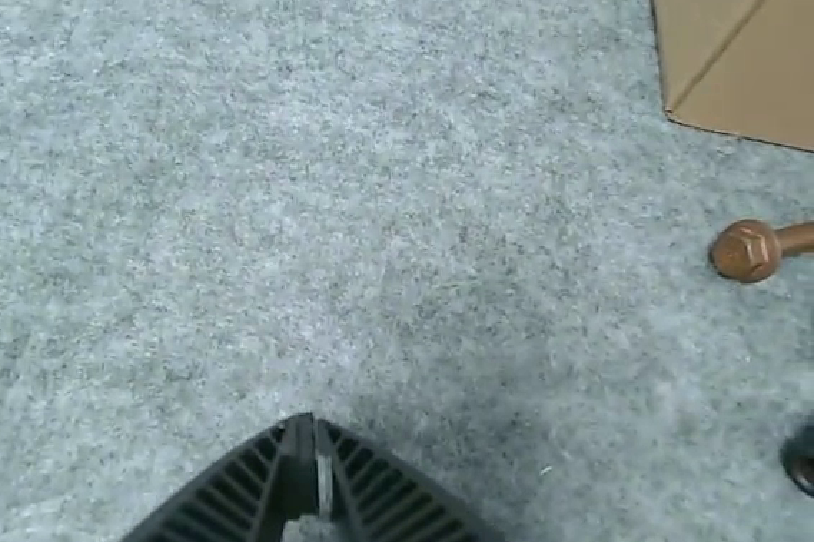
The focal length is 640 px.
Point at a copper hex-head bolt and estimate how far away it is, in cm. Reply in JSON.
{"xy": [748, 250], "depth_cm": 20.1}
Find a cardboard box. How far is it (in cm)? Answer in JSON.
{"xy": [736, 37], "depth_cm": 20.9}
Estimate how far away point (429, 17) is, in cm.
24.3
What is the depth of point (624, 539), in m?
0.17
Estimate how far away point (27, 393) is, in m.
0.16
